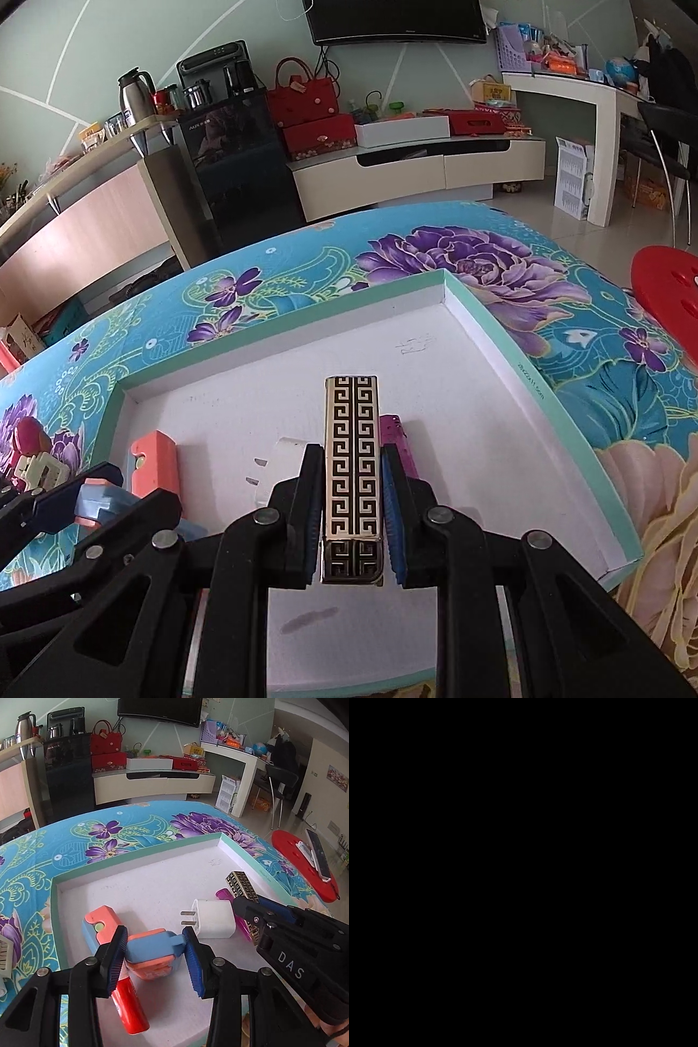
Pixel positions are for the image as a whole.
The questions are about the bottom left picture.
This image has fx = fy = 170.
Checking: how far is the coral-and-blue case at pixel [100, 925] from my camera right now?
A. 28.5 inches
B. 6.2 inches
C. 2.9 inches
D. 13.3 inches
B. 6.2 inches
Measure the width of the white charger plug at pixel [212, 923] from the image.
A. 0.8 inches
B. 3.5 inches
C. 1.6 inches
C. 1.6 inches
